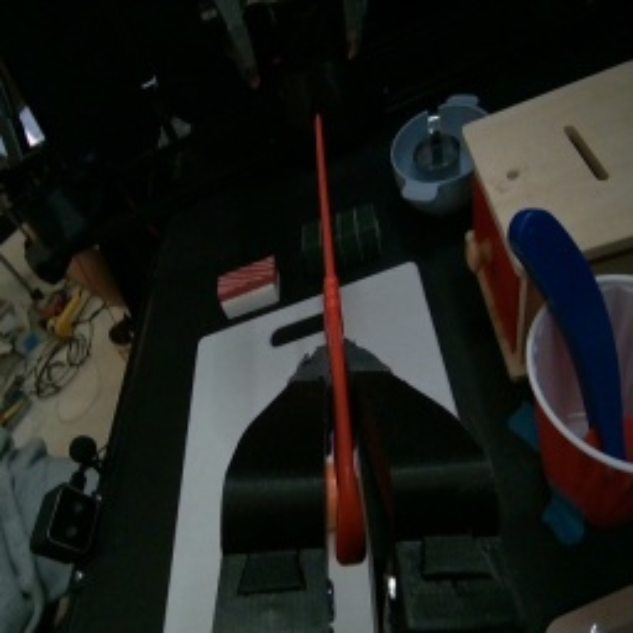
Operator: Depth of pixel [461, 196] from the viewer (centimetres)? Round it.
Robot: 45 cm
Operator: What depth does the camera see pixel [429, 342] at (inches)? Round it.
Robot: 16 in
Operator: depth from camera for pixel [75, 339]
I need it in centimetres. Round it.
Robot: 225 cm
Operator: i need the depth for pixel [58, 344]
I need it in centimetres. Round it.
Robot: 228 cm
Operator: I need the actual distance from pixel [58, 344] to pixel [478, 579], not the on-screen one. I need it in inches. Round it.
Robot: 107 in
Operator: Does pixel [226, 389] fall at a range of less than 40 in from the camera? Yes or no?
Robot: yes
